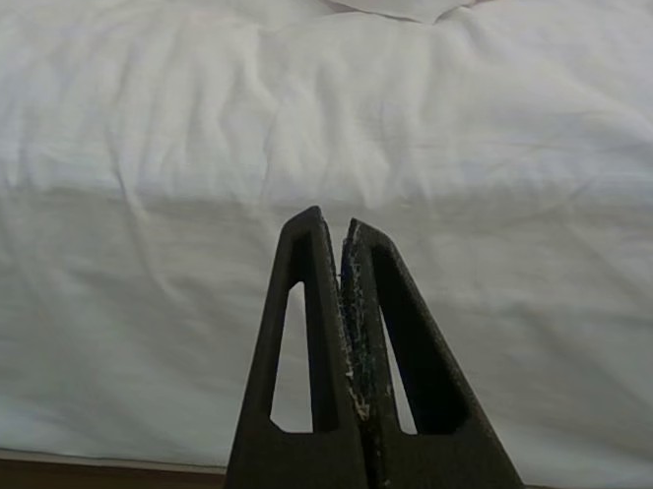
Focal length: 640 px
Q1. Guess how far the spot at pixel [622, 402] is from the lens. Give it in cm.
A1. Maybe 36.9cm.

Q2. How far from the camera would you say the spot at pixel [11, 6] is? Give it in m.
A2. 0.388m.

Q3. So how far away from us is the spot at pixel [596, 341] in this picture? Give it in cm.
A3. About 34.8cm from the camera.

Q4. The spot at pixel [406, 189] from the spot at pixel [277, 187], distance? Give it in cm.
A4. roughly 6.3cm

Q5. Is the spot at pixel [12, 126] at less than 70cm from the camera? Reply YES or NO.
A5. YES

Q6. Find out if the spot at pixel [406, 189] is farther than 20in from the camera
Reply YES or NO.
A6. NO

